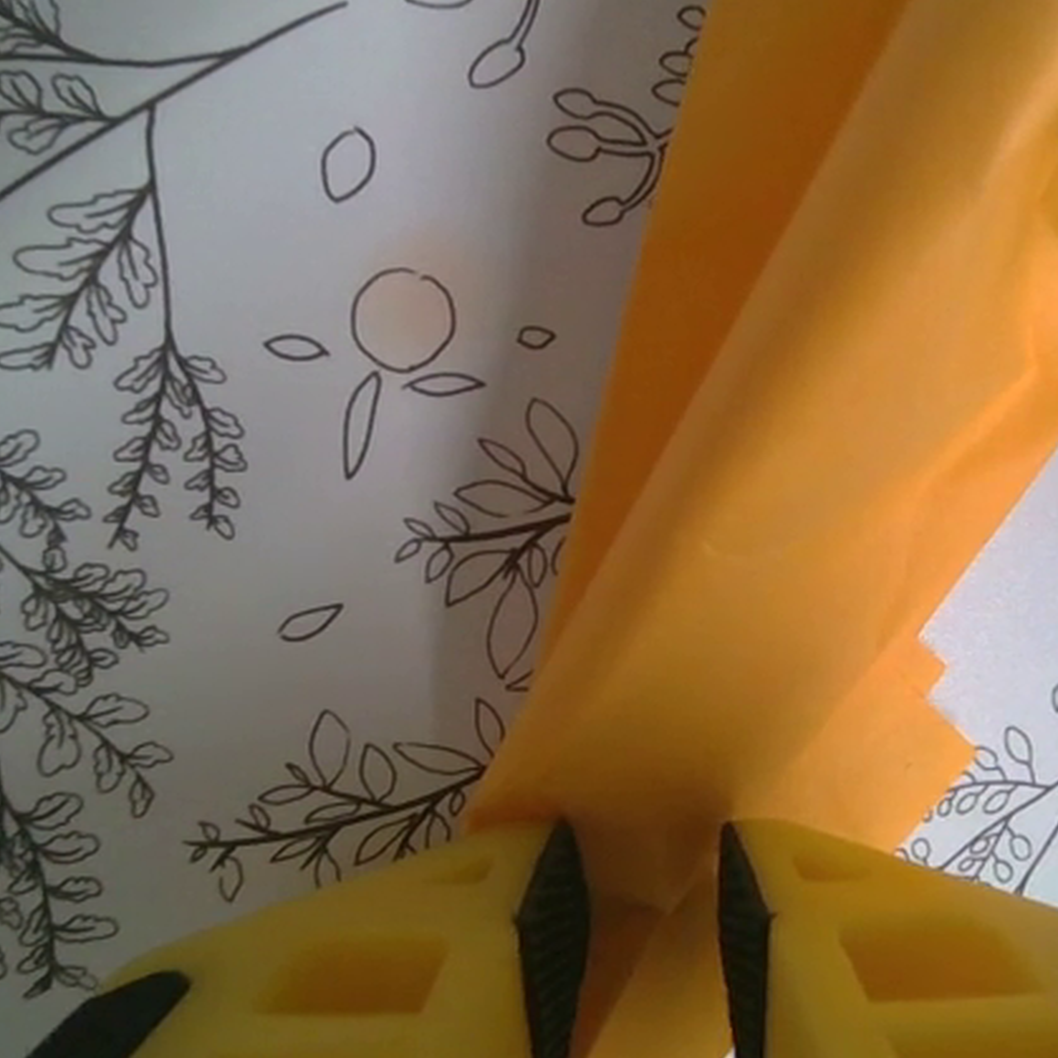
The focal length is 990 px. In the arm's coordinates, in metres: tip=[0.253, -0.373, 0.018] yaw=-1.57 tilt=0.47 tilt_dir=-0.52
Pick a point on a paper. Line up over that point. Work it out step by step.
Paper: at (824, 402)
Where the gripper would land: (648, 863)
Offset right in the image ≈ 0.011 m
Offset up in the image ≈ 0.043 m
Image right, in the arm's axes = (cos(yaw), sin(yaw)) = (cos(-1.57), sin(-1.57)) = (0.001, -1.000)
Image up, in the arm's axes = (-sin(yaw), cos(yaw)) = (1.000, 0.001)
Move = offset right × image right + offset up × image up = 0.011 × (0.001, -1.000) + 0.043 × (1.000, 0.001) = (0.043, -0.011) m
Goal = tip + move = (0.253, -0.373) + (0.043, -0.011) = (0.296, -0.384) m
Length of the move = √(0.043² + (-0.011)²) = 0.044 m
Lined up before the move (within 0.02 m)? 0.044 ≥ 0.02, so no
